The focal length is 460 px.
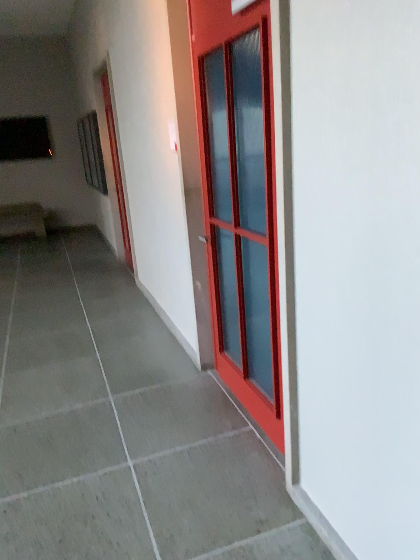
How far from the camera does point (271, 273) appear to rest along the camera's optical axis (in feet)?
6.11

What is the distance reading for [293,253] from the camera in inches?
68.7

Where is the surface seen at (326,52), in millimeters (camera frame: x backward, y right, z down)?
(-1366, 345, -653)

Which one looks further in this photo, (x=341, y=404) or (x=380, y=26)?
(x=341, y=404)

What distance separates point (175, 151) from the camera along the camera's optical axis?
9.48 ft

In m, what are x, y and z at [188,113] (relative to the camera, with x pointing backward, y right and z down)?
(-2.71, -0.12, -0.94)

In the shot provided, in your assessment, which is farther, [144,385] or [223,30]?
[144,385]

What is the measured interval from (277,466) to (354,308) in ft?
3.57

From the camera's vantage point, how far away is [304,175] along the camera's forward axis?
1.59 metres

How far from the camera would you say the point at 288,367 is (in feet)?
6.30

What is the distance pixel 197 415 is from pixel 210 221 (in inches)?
45.5

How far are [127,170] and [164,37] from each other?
209 centimetres

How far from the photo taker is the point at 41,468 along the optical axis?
7.74ft

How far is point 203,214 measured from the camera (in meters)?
2.83

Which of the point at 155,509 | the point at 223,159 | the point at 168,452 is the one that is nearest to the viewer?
the point at 155,509

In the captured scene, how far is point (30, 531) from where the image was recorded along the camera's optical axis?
198 cm

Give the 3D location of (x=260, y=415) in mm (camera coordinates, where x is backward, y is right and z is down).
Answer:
(-2258, 250, 691)

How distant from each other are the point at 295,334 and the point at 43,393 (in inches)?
76.5

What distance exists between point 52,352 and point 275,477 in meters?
2.14

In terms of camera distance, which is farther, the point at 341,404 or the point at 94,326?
the point at 94,326

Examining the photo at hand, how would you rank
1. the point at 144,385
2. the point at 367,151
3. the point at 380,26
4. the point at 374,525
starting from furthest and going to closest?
the point at 144,385 → the point at 374,525 → the point at 367,151 → the point at 380,26

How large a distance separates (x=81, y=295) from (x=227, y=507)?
329 centimetres

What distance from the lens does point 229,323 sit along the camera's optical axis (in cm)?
275
